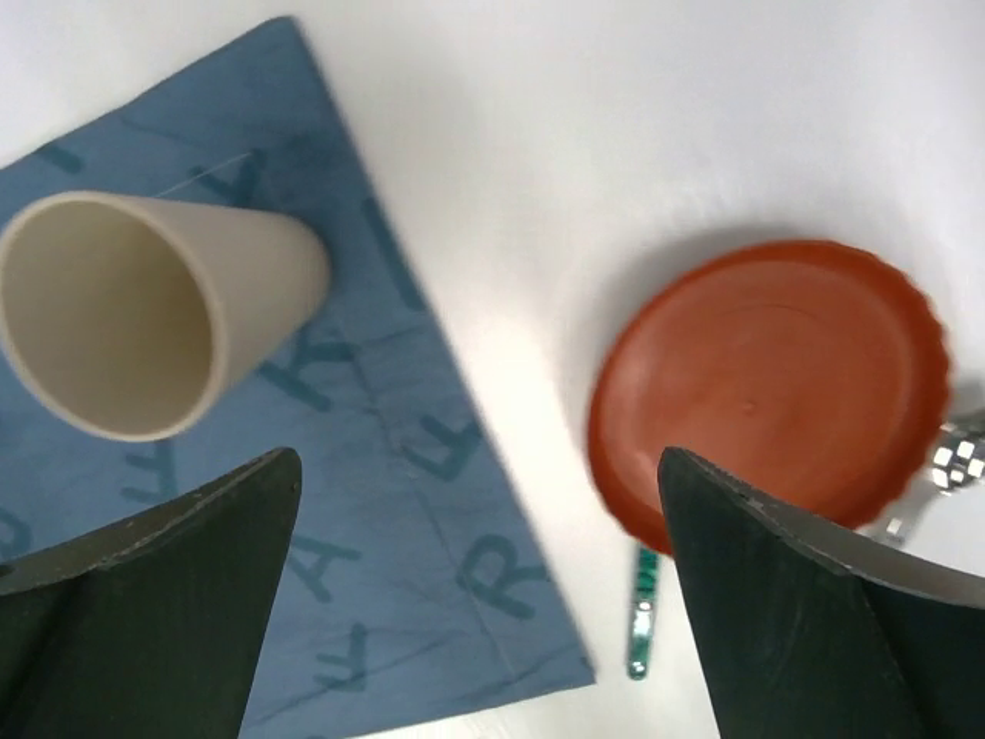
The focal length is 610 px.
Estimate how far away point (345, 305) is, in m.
0.32
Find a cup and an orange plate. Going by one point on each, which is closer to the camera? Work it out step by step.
Cup: pixel (142, 304), depth ≈ 25.9 cm
Orange plate: pixel (788, 362), depth ≈ 29.8 cm
Comparison: 25.9 < 29.8
Closer: cup
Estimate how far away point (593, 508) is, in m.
0.34
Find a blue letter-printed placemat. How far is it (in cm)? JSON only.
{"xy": [419, 608], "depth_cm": 37.5}
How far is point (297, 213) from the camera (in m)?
0.31
